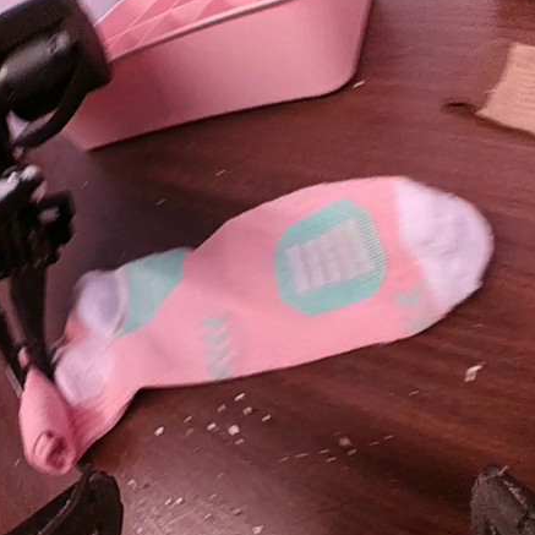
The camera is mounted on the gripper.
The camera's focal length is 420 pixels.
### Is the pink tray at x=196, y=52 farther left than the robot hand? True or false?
true

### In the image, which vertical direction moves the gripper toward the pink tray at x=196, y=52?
up

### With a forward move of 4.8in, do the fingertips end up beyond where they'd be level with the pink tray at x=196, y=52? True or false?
false

